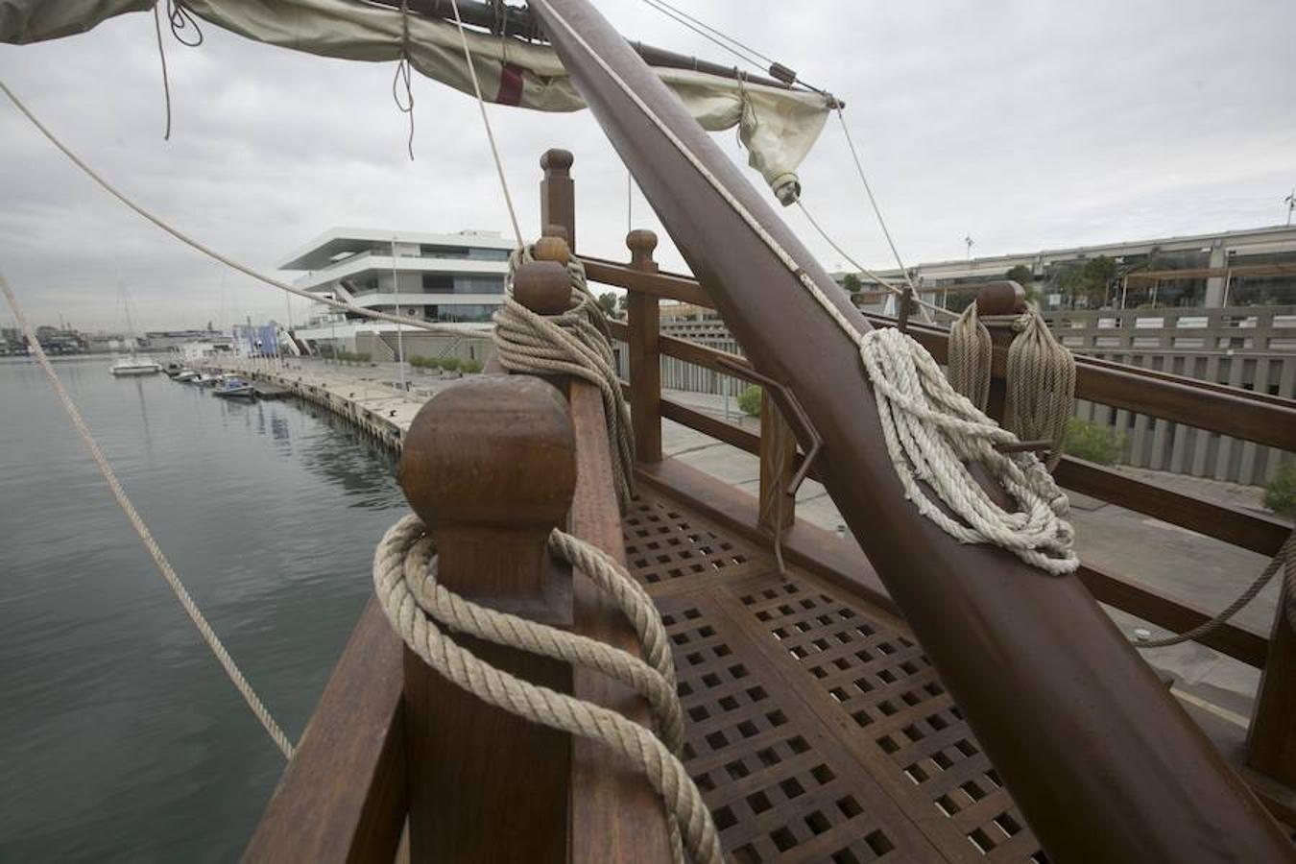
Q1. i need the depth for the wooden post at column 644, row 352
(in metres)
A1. 2.799 meters

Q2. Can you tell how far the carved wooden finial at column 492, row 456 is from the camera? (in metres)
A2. 0.807 meters

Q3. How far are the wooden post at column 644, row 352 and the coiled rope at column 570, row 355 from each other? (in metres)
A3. 1.387 meters

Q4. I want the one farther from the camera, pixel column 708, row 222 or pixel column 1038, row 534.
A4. pixel column 708, row 222

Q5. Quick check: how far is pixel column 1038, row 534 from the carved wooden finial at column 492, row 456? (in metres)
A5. 0.740 meters

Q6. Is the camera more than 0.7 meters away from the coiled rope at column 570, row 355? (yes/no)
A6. yes

